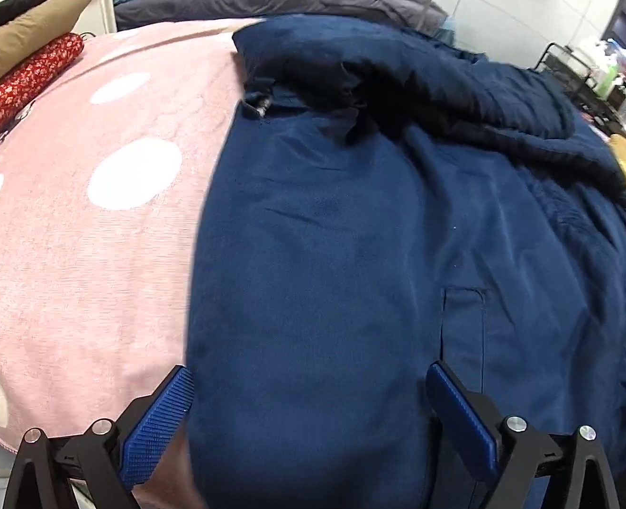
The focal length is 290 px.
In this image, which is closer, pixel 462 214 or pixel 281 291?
pixel 281 291

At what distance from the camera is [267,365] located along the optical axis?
10.2cm

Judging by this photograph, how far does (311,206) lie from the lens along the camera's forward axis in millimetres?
143

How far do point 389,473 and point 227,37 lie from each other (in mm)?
497

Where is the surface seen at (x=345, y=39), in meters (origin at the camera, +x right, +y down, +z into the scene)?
(0.022, -0.148, 0.158)

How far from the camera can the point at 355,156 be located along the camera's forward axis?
0.561 ft

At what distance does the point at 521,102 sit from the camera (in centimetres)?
22.7

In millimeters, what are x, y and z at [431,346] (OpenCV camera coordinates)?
(53, 40, 117)

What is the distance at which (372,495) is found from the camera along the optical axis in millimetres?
80

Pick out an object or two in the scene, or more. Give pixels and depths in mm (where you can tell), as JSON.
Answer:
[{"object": "tan cushion", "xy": [4, 52]}, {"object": "large navy blue coat", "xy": [359, 256], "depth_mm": 133}, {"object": "pink polka-dot blanket", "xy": [65, 246], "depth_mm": 124}, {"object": "black wire rack", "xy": [582, 71]}]

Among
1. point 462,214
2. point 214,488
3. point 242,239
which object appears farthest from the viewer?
point 462,214

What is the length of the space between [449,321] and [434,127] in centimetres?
16.1

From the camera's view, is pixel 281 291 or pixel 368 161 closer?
pixel 281 291

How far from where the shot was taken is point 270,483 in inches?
3.13

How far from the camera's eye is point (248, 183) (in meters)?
0.15

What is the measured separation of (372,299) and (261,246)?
54mm

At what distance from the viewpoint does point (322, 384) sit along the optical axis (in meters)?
0.10

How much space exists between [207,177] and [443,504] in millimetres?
211
